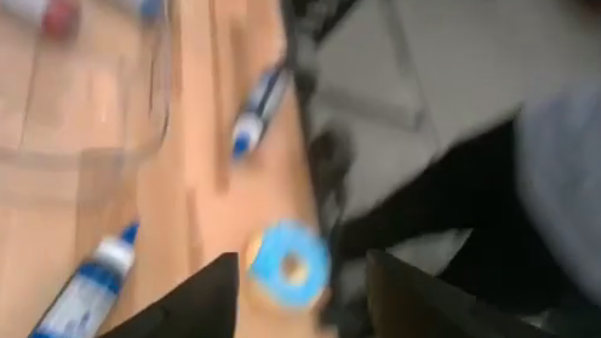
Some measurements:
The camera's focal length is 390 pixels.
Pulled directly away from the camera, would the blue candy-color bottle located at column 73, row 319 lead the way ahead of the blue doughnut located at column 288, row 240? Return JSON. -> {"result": "no"}
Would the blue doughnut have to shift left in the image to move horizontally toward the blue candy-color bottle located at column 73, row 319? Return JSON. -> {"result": "yes"}
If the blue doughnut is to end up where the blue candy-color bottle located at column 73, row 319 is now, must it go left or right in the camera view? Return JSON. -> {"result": "left"}
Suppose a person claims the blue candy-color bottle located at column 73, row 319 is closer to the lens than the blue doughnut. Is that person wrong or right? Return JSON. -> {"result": "right"}
